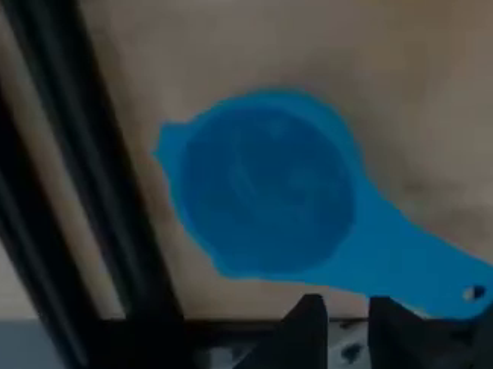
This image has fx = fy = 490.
1. Tell me the sideways offset of the light blue cup relative to the end effector. Use mm. No need to be exact.
left by 17
2. What advance is still needed to bring the fingertips level with the light blue cup? Use mm. No need to be exact. Just the number.
87
